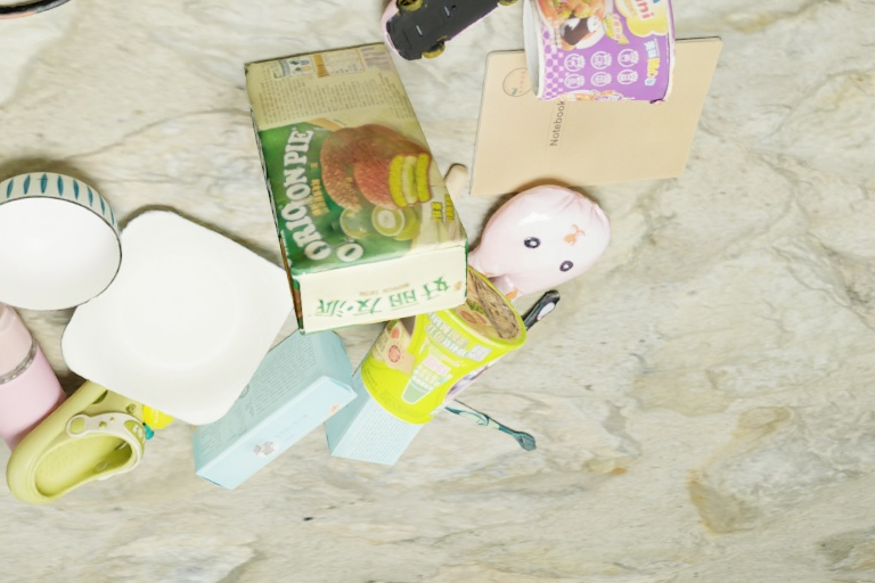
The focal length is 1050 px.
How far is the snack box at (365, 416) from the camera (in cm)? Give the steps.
Edges: (412, 318), (331, 455)
Actual size ≈ 15.9 cm
Size in pixels = √((412 − 331)² + (455 − 318)²) = 159 px
Distance from the camera = focal length × actual size / size in pixels = 1050 × 15.9 / 159 = 105.0 cm
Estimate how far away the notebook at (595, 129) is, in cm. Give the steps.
Edges: (477, 122), (702, 108)
Actual size ≈ 19.6 cm
Size in pixels = √((702 − 477)² + (122 − 108)²) = 225 px
Distance from the camera = focal length × actual size / size in pixels = 1050 × 19.6 / 225 = 91.5 cm
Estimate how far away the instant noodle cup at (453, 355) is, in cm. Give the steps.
Edges: (374, 400), (502, 294)
Actual size ≈ 14.6 cm
Size in pixels = √((502 − 374)² + (400 − 294)²) = 166 px
Distance from the camera = focal length × actual size / size in pixels = 1050 × 14.6 / 166 = 92.3 cm
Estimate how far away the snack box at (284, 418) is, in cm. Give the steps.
Edges: (195, 467), (345, 349)
Actual size ≈ 18.3 cm
Size in pixels = √((345 − 195)² + (467 − 349)²) = 191 px
Distance from the camera = focal length × actual size / size in pixels = 1050 × 18.3 / 191 = 100.6 cm
